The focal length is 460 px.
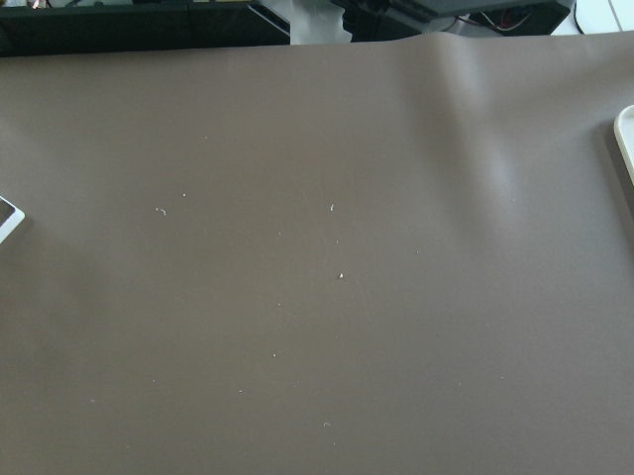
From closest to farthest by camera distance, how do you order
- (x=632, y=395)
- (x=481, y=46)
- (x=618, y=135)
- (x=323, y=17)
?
(x=632, y=395) → (x=618, y=135) → (x=481, y=46) → (x=323, y=17)

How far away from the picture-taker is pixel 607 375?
43.2 cm

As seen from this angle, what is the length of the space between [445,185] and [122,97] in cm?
35.0

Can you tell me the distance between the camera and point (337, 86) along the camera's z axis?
50.7 cm

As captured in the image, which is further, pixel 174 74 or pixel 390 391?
pixel 174 74

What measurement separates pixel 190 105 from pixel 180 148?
0.171ft

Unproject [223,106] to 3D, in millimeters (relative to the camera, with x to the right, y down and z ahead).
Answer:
(-100, -142, 488)

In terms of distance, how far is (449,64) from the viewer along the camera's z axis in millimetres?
525

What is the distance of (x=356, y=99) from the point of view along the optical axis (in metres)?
0.503

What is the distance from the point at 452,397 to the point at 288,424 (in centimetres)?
14.8

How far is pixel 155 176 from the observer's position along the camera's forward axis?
0.457m

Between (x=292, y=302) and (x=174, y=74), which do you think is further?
(x=174, y=74)

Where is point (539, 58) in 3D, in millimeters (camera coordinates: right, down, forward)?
(262, -214, 542)

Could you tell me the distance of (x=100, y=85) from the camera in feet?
1.589

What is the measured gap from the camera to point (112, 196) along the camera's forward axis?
0.447 m

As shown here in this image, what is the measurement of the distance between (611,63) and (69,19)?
608 mm

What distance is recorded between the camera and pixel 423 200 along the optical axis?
1.551ft

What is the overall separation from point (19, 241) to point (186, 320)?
17.4cm

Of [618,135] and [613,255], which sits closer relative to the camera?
[613,255]

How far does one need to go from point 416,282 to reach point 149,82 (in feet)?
1.141

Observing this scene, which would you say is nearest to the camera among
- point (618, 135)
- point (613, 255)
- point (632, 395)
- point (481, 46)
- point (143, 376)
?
point (143, 376)

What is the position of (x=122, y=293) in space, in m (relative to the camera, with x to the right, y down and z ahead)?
(-0.177, 0.049, 0.419)

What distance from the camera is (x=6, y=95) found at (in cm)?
47.2
